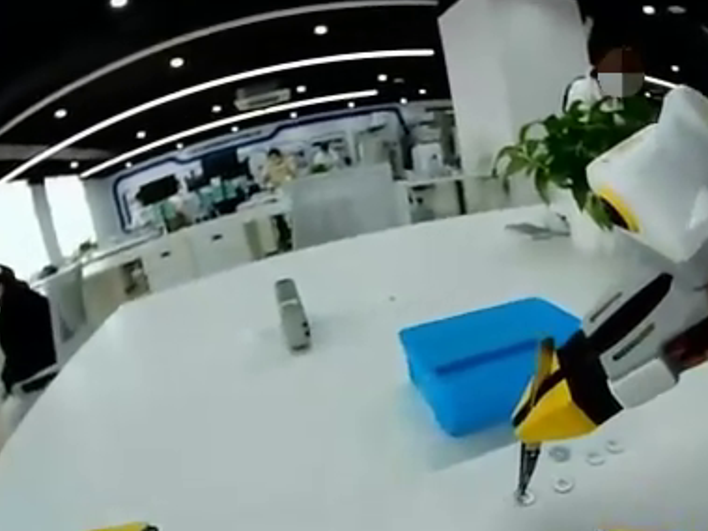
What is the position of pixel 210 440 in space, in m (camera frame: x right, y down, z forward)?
(-0.150, 0.171, 0.353)

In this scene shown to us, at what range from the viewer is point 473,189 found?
3.856 metres

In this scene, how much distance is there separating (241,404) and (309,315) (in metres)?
0.241

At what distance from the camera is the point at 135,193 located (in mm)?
5366

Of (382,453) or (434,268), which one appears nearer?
(382,453)

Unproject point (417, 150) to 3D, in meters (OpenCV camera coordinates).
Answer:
(0.615, -1.171, 3.816)

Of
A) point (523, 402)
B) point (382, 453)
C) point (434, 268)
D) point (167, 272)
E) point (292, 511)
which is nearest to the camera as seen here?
point (523, 402)

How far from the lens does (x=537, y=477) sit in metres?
0.230

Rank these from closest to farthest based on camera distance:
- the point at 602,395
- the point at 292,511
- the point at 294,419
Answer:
the point at 602,395
the point at 292,511
the point at 294,419

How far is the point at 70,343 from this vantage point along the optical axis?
1.434 meters

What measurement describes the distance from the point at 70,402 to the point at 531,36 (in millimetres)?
3765

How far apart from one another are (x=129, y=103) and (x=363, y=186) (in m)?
4.213

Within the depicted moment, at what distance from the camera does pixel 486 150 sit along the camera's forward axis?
3.482 metres

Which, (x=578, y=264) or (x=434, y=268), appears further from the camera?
(x=434, y=268)

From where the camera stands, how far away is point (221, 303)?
800mm

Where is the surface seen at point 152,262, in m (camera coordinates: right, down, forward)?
(-1.478, -0.075, 2.631)

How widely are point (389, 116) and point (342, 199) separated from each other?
4.082 metres

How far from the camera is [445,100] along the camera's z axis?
5.425m

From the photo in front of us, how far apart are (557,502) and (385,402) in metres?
0.193

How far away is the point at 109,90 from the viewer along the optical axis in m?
3.708

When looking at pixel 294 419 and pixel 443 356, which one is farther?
pixel 443 356

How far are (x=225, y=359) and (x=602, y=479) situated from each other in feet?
1.600

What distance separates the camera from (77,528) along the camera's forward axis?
9.40 inches
